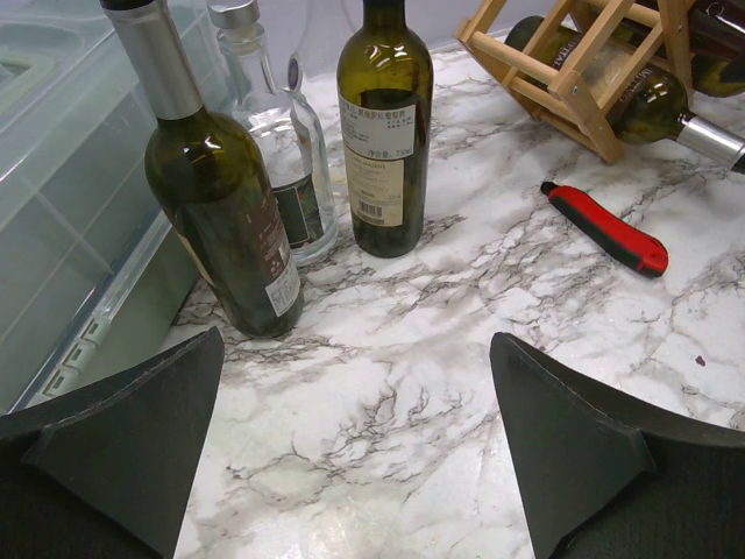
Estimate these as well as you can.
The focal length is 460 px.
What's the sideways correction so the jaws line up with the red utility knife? 25.9 cm right
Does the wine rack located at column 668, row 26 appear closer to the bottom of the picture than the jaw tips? No
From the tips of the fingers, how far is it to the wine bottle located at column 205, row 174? About 17.8 cm
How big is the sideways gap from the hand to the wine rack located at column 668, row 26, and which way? 26.8 cm right
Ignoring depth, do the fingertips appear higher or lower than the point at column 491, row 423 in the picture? Higher
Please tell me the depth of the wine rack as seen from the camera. About 40.2 cm
